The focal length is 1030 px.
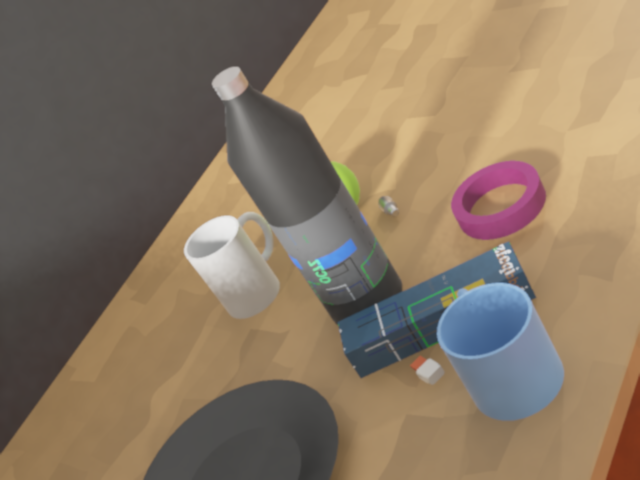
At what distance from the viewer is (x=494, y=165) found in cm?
116.3

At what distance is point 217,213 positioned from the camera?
4.665 feet

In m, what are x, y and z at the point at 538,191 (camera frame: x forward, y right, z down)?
(1.100, 0.234, -0.052)

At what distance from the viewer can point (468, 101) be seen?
1.332m

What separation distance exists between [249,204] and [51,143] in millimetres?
300

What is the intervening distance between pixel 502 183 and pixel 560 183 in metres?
0.070

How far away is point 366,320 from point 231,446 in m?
0.191

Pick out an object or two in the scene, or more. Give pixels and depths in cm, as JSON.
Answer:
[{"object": "mug", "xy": [234, 264], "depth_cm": 116.8}, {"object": "box", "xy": [421, 311], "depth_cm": 101.6}]

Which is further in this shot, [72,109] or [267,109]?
[72,109]

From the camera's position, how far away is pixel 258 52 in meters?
1.799

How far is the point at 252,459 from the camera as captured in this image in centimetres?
102.8

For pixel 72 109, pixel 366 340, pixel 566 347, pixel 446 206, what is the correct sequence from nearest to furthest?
pixel 566 347, pixel 366 340, pixel 446 206, pixel 72 109

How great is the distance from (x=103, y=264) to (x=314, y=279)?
54.8 centimetres

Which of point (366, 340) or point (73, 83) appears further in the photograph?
point (73, 83)

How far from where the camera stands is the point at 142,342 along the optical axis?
1277mm

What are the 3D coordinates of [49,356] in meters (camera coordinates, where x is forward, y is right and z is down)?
(1.440, -0.380, 0.164)

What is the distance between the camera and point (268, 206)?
1.009m

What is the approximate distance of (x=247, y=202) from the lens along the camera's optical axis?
1.406 m
